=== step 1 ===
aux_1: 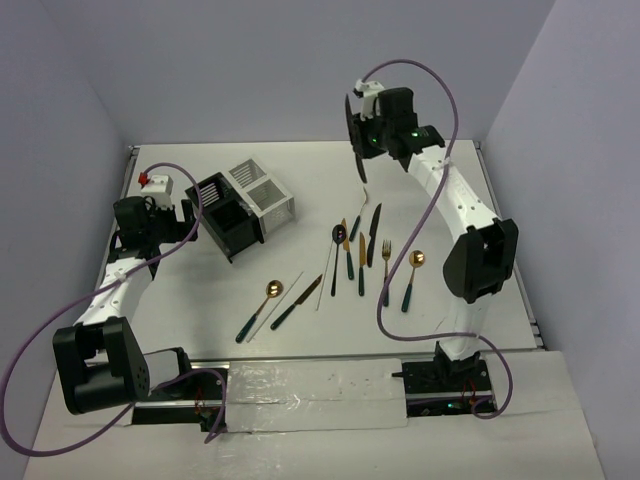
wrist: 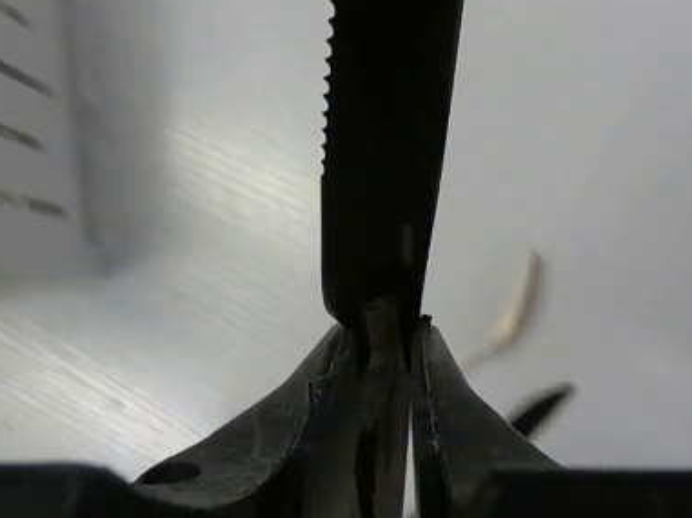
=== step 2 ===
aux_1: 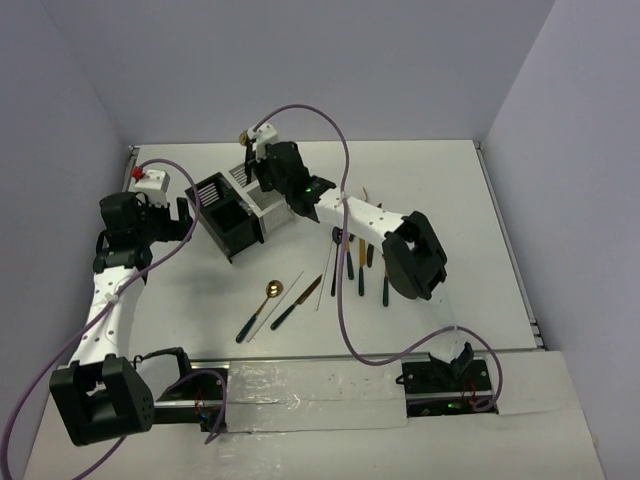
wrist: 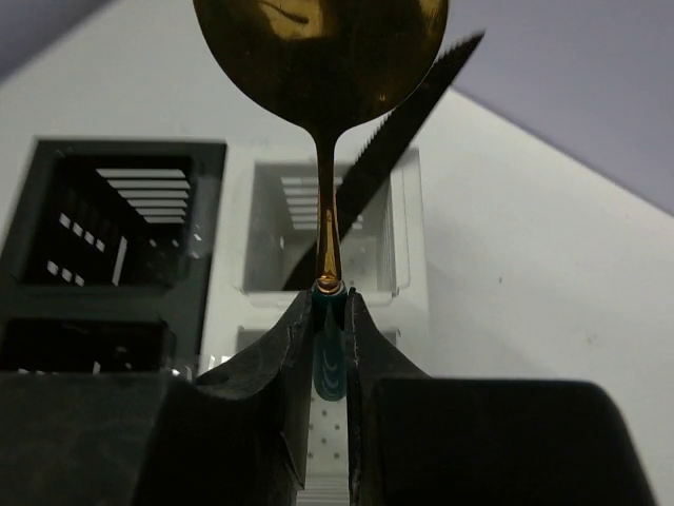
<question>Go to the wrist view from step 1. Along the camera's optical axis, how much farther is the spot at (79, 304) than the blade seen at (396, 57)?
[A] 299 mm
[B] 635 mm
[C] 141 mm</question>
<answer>A</answer>
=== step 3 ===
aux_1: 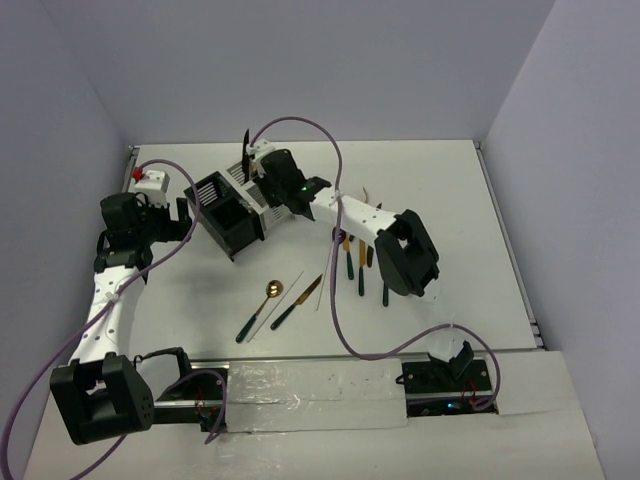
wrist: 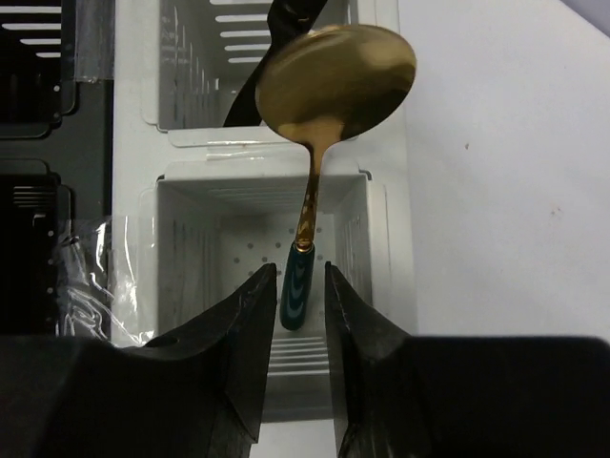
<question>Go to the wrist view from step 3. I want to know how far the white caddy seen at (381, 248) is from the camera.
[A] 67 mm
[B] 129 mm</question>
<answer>B</answer>
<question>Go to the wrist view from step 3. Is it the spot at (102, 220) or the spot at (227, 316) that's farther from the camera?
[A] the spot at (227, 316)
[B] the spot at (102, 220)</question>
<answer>B</answer>
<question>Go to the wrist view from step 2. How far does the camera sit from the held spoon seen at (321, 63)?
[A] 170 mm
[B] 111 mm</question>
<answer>B</answer>
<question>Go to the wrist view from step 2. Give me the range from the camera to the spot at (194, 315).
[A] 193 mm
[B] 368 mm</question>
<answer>A</answer>
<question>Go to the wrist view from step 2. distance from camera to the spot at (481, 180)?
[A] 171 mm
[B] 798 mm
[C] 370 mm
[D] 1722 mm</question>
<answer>C</answer>
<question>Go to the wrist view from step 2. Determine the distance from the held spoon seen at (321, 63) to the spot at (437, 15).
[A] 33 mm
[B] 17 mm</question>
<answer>A</answer>
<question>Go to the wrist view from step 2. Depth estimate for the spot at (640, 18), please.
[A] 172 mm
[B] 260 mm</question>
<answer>B</answer>
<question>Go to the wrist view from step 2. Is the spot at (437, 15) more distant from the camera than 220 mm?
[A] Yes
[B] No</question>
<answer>B</answer>
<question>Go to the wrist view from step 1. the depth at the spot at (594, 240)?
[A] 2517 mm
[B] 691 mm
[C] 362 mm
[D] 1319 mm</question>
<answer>C</answer>
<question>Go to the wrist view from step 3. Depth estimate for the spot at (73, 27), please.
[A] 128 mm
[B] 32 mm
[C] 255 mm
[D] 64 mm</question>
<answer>A</answer>
